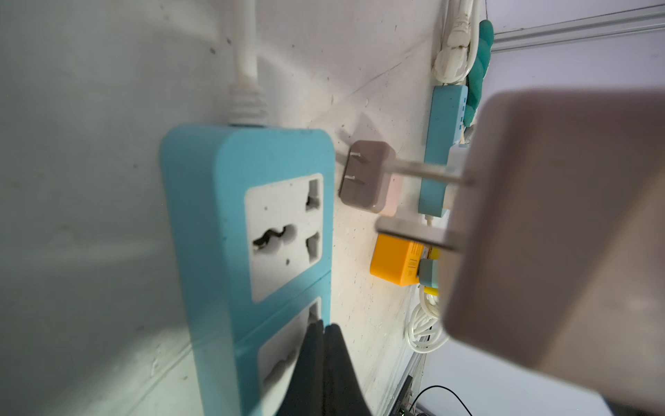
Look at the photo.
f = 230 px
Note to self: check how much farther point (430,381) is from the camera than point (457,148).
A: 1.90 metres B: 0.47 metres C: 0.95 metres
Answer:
B
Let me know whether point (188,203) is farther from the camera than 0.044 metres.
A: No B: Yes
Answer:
B
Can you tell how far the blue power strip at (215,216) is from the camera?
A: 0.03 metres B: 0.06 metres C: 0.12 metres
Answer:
B
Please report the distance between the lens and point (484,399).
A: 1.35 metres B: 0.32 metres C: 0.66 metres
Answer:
C
